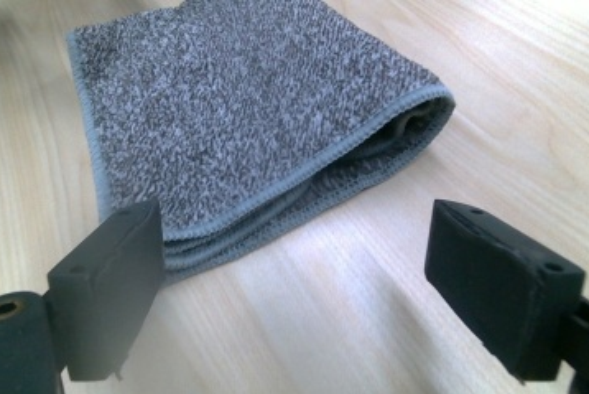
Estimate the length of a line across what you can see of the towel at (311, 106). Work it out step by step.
Physical size ≈ 13.5 cm
Edge pixels: (93, 163), (434, 75)
Size in pixels = sqrt((434 - 93)^2 + (163 - 75)^2) = 352 px
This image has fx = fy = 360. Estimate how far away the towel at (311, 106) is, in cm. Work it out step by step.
Distance from the camera = focal length * physical size / size in pixels = 360 * 13.5 / 352 = 13.8 cm
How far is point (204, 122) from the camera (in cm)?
15.3
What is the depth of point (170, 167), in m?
0.142
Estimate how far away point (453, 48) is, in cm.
18.2
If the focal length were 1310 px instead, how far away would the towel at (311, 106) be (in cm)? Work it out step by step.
Distance from the camera = focal length * physical size / size in pixels = 1310 * 13.5 / 352 = 50.2 cm
